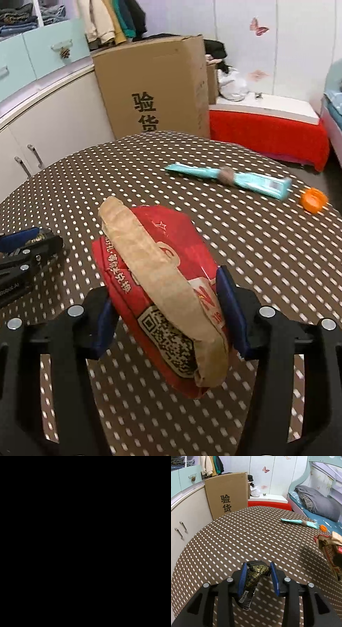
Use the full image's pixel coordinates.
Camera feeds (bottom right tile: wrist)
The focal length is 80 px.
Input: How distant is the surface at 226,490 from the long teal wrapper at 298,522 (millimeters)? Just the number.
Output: 761
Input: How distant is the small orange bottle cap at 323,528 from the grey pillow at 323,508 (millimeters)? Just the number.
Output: 1061
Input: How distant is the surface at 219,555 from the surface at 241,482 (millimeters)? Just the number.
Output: 754
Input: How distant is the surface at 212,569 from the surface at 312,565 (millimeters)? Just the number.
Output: 210
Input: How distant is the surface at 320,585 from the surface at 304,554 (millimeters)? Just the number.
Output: 85
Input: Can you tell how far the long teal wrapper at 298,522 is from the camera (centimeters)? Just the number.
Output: 22.2
